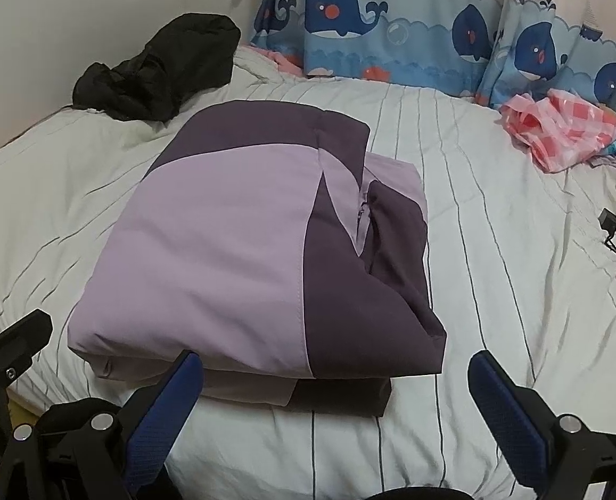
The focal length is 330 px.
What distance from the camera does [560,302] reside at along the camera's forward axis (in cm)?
29.0

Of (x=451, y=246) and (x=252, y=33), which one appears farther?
(x=252, y=33)

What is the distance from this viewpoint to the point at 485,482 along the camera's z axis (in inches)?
6.57

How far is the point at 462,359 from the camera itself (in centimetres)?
25.2

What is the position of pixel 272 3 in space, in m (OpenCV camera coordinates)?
(-0.153, -0.948, 0.998)

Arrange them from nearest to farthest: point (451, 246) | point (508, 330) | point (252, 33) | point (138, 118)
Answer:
point (508, 330), point (451, 246), point (138, 118), point (252, 33)

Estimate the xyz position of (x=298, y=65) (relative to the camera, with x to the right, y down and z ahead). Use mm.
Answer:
(-46, -700, 1104)

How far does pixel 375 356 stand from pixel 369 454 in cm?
10.0

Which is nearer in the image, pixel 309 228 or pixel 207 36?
pixel 309 228

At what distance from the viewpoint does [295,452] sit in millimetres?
203

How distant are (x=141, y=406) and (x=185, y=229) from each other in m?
0.150

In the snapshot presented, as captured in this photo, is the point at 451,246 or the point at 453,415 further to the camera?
the point at 451,246

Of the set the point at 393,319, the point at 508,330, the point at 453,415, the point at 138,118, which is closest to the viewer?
the point at 393,319

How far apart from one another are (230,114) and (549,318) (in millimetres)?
407

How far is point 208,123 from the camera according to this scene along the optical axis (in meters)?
0.328

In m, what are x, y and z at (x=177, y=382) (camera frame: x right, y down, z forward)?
(-0.042, 0.041, 0.092)

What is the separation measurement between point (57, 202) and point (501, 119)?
3.664 ft

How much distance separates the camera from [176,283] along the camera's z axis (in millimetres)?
180

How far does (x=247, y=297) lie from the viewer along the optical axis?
16.9cm

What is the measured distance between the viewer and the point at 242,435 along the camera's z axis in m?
0.212

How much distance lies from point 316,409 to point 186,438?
0.106m

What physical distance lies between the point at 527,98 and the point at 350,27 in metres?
0.643

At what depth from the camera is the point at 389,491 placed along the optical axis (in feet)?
0.579
